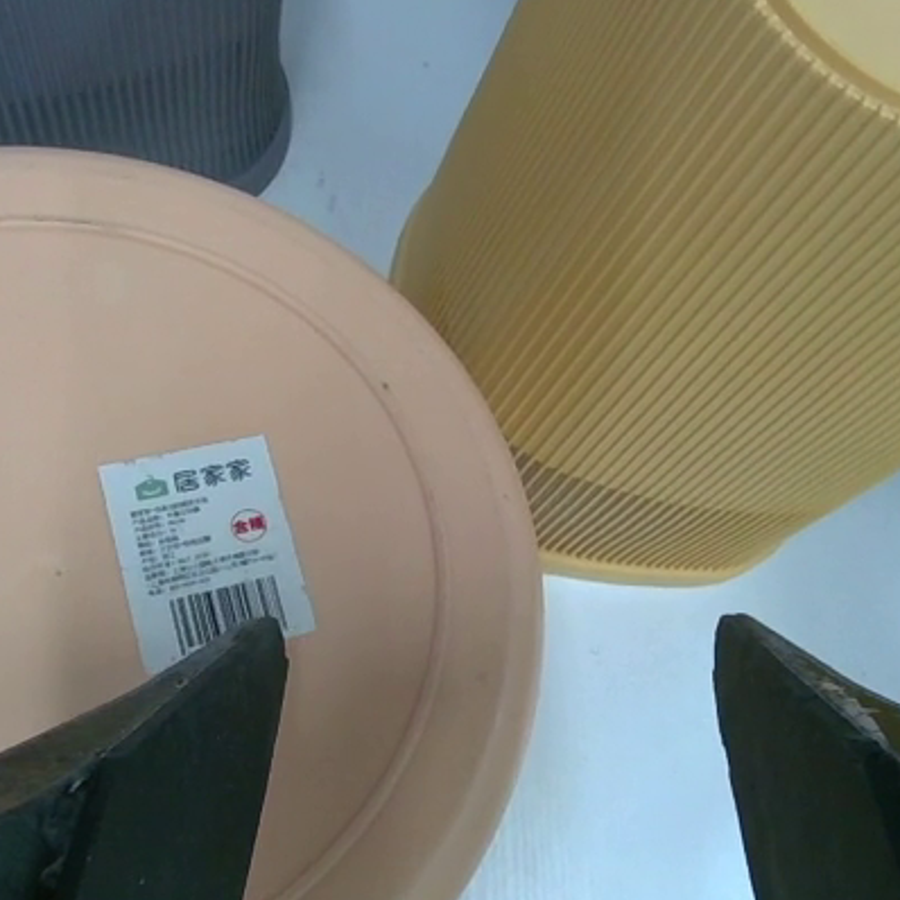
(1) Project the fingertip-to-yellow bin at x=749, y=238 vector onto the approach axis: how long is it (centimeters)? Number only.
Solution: 12.5
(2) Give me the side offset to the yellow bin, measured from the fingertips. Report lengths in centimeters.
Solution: right 6.7
